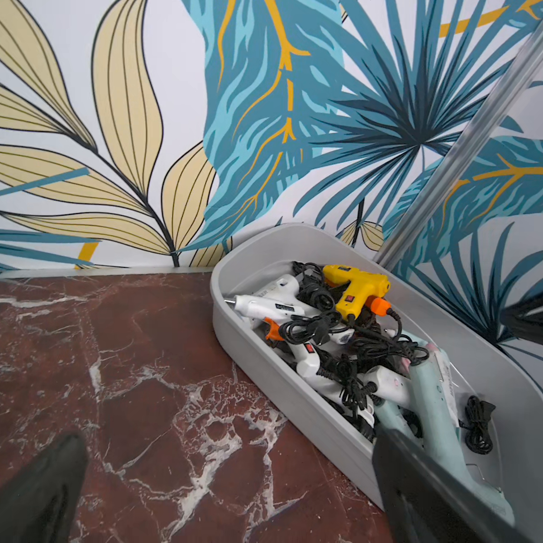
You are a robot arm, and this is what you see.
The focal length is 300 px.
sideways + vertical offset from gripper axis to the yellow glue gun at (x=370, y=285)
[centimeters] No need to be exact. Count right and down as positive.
+22, +15
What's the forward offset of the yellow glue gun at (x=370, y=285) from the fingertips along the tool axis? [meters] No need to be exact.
0.35
